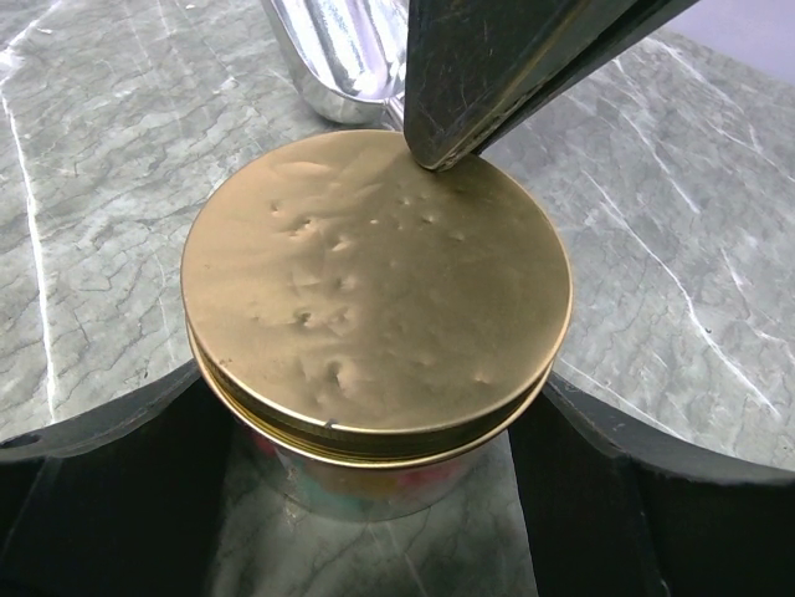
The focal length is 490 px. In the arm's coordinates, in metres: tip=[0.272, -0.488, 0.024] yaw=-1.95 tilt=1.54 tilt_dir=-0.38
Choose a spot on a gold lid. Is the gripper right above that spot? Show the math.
Gold lid: at (374, 295)
Going straight down, the gripper lands at: (376, 359)
Error right in the picture ≈ -0.006 m
Error up in the picture ≈ -0.018 m (measured parallel to the ground, though from here the point appears above the landing spot)
Picture right, in the arm's axes = (cos(yaw), sin(yaw)) = (cos(-1.95), sin(-1.95)) = (-0.370, -0.929)
Picture up, in the arm's axes = (-sin(yaw), cos(yaw)) = (0.929, -0.370)
Move = error right × picture right + error up × picture up = -0.006 × (-0.370, -0.929) + (-0.018) × (0.929, -0.370) = (-0.015, 0.012) m
Target = tip + move = (0.272, -0.488) + (-0.015, 0.012) = (0.257, -0.476) m
Distance to move = √((-0.015)² + 0.012²) = 0.019 m
Lined up (within 0.02 m)? 0.019 < 0.02, so yes
